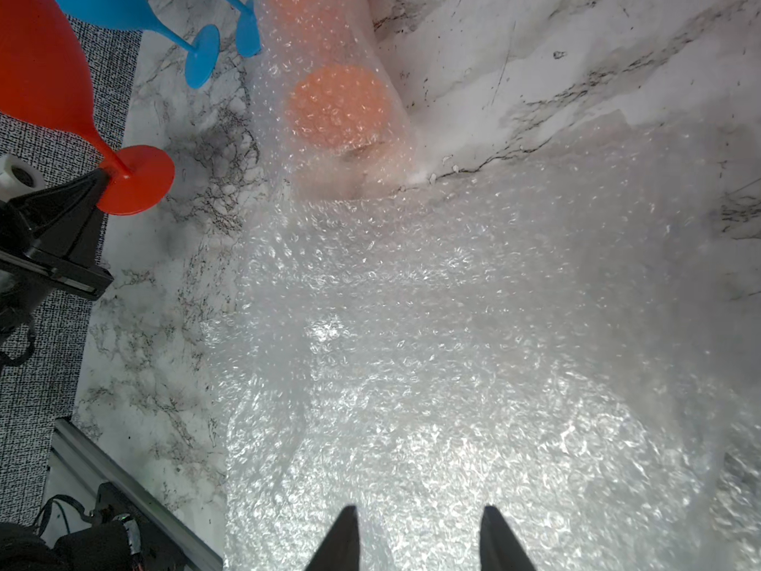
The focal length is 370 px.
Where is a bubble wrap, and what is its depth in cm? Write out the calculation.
Position in the image: (457, 354)
Endpoints: (227, 494), (731, 398)
Span in pixels = √((731 - 227)² + (494 - 398)²) = 513 px
True span ≈ 31.7 cm
Distance from the camera = focal length × true span / span in pixels = 370 × 31.7 / 513 = 22.9 cm
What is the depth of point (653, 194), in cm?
20.3
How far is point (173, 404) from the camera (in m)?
0.44
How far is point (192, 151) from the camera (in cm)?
47.6
